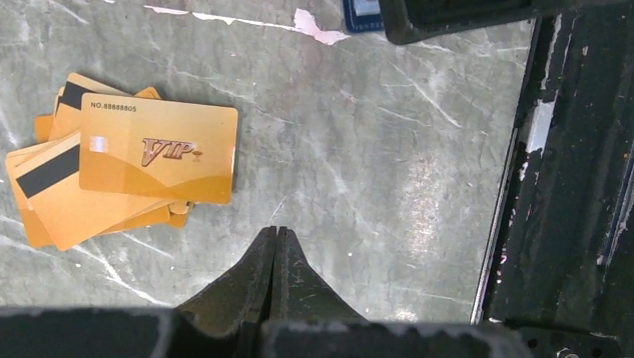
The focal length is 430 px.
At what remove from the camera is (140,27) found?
23.9cm

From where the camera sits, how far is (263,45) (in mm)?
244

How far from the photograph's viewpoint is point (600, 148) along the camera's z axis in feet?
0.847

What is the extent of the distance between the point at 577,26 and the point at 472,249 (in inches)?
5.49

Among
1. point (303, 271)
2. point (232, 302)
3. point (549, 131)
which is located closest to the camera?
point (232, 302)

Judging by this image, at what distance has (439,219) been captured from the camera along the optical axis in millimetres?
261

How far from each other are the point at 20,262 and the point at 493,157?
11.47 inches

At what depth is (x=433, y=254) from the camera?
0.264 m

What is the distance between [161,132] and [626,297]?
0.291m

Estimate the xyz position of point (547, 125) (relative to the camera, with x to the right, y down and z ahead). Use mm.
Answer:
(133, -31, 255)

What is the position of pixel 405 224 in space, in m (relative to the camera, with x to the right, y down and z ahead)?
(0.052, 0.027, 0.260)

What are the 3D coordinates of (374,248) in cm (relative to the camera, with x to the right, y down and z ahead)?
(3.4, 4.2, 26.1)

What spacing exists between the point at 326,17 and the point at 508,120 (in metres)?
0.120

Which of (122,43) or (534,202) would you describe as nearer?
(122,43)

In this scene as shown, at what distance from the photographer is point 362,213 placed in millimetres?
258

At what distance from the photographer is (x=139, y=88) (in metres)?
0.243

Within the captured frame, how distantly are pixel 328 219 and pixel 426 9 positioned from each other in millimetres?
149

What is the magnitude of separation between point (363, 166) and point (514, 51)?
0.107m

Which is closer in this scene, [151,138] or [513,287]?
[151,138]

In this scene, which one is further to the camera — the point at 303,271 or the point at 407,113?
the point at 407,113

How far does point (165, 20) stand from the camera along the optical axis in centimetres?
23.9

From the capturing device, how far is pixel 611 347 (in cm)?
26.6

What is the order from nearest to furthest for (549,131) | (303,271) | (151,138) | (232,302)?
(232,302) → (303,271) → (151,138) → (549,131)
